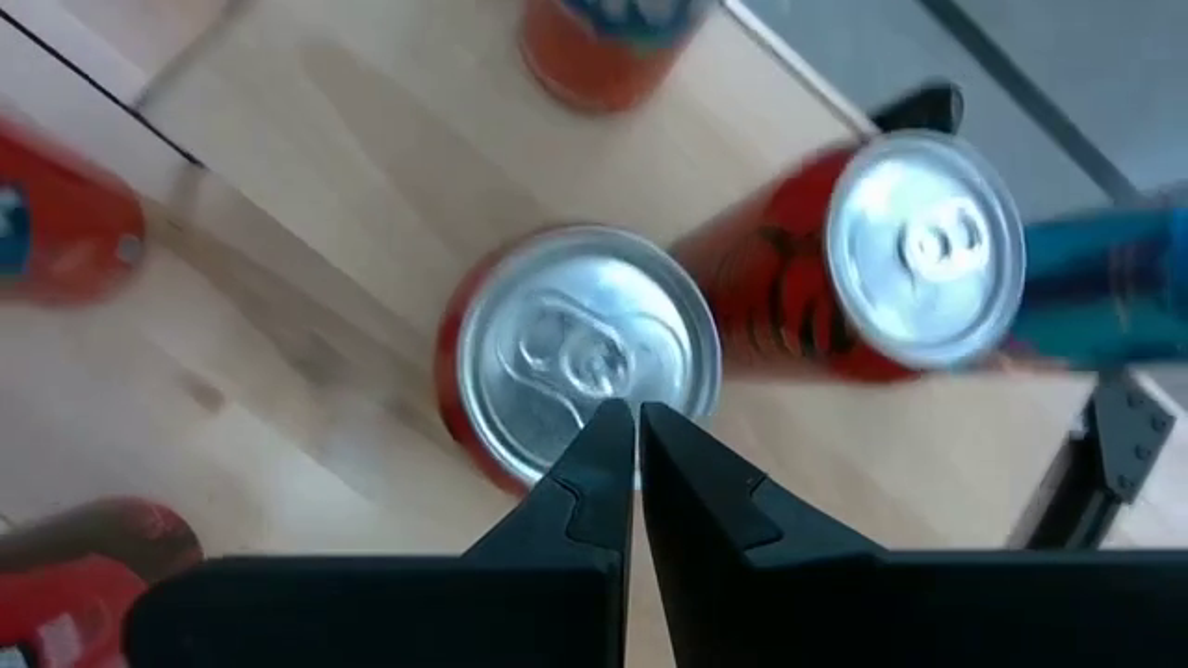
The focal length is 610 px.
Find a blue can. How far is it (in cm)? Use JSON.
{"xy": [1103, 312], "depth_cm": 16.5}
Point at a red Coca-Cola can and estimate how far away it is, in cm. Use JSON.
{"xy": [856, 269], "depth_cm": 13.7}
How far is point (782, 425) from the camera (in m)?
0.264
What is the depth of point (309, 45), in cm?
23.3
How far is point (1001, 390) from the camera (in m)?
0.287
